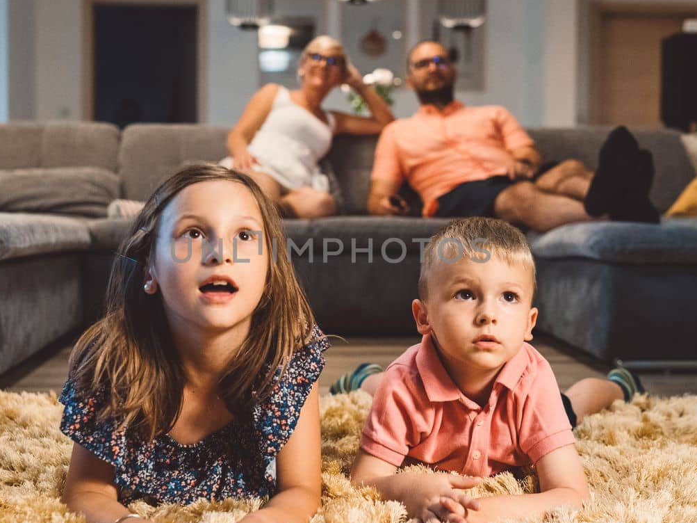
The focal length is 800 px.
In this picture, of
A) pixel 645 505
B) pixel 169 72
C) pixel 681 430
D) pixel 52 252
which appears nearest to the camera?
pixel 645 505

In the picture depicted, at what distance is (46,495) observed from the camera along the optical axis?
1059 millimetres

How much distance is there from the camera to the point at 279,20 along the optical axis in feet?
23.7

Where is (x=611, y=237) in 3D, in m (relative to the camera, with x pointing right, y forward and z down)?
(0.74, 2.27, -0.07)

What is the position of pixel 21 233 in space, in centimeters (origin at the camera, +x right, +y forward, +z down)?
(-86, 207, -7)

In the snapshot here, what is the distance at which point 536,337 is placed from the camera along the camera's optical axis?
2.93 meters

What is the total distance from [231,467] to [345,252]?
71.5 inches

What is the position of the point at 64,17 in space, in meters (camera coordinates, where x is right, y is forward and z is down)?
(-2.57, 7.10, -2.21)

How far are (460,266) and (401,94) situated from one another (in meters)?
6.45

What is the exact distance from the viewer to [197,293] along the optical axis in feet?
3.09

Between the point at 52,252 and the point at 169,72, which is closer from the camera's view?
the point at 52,252

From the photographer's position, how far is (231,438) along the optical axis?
3.62 ft

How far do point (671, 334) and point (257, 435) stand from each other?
1643 millimetres

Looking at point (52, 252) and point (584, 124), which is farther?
point (584, 124)

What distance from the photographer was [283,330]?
3.49 feet

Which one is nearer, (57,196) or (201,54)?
(57,196)

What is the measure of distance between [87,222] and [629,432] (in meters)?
2.15

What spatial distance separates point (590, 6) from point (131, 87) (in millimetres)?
4861

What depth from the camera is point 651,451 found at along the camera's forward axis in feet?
4.37

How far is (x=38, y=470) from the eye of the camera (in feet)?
3.93

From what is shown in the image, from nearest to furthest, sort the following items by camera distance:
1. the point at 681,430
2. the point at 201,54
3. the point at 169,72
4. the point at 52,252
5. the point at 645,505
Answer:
the point at 645,505
the point at 681,430
the point at 52,252
the point at 201,54
the point at 169,72

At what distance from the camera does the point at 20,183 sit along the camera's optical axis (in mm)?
3072

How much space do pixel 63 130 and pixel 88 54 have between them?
4063mm
